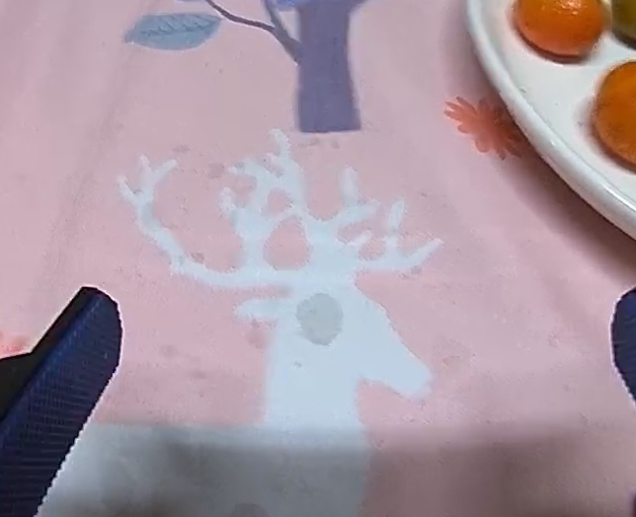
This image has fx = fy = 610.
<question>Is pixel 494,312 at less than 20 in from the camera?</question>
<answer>yes</answer>
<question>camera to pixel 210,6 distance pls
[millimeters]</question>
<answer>256 mm</answer>
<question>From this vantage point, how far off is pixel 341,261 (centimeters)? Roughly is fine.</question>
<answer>19 cm</answer>
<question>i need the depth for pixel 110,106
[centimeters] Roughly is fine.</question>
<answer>22 cm</answer>
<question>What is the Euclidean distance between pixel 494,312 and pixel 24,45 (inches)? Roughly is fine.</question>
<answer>9 in</answer>
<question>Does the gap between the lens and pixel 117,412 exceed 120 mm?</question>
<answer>yes</answer>
